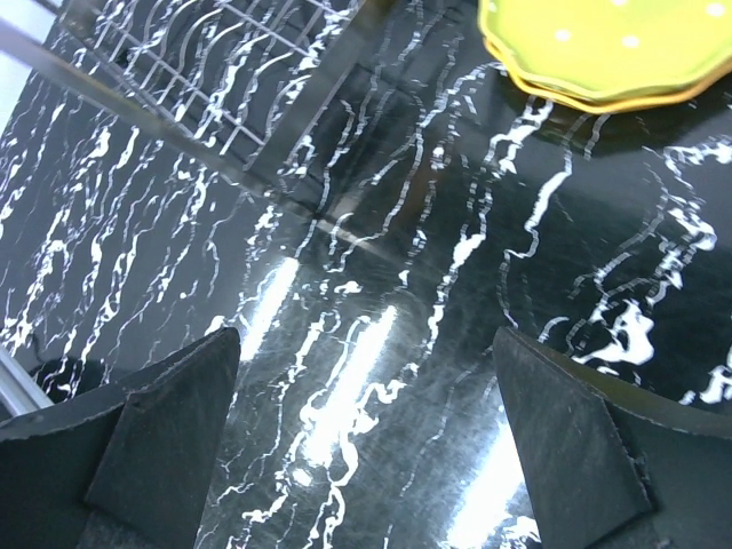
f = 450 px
The straight-line distance between the gripper tips and the plate at (596,50) is 27.1 centimetres.
